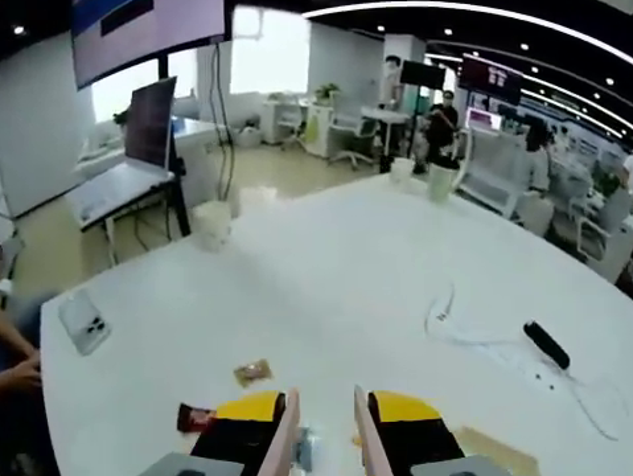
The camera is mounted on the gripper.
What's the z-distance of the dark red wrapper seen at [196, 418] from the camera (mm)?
240 millimetres
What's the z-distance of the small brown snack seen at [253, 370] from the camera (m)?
0.313 metres
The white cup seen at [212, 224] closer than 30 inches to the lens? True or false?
true
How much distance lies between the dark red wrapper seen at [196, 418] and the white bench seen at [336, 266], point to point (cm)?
35.0 centimetres
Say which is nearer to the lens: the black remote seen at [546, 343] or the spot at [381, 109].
the black remote seen at [546, 343]
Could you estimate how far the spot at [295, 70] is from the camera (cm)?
469.6 centimetres
